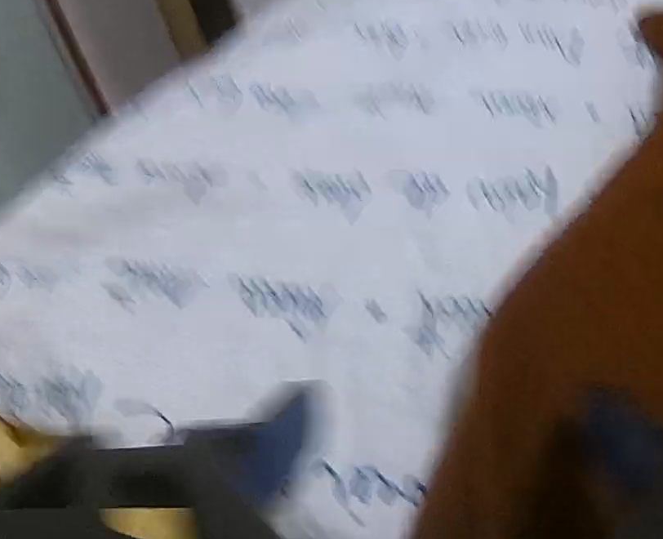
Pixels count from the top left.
[request] If I drew a straight line from the surface at [648, 274] to the surface at [389, 139], how long would it be in cm?
[reply] 13.9 cm
[request] Compute the depth of the surface at [564, 1] in camera coordinates. [cm]
[reply] 33.7 cm
[request] What's the distance to the surface at [389, 139] from the camera position in cm?
[reply] 27.2 cm
[request] Report the point-to-point distance between the surface at [91, 244] and the surface at [85, 357]. [cm]
[reply] 6.3 cm
